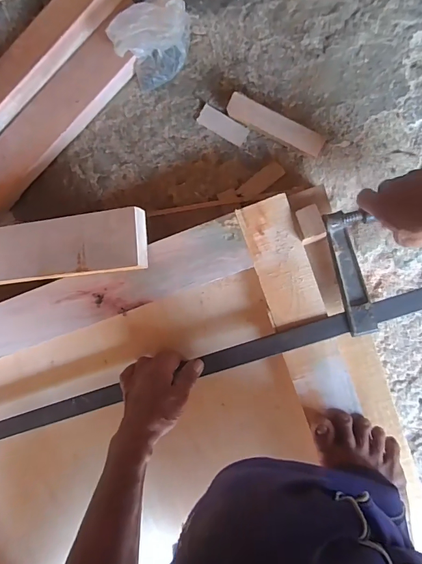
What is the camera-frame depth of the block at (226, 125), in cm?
57.9
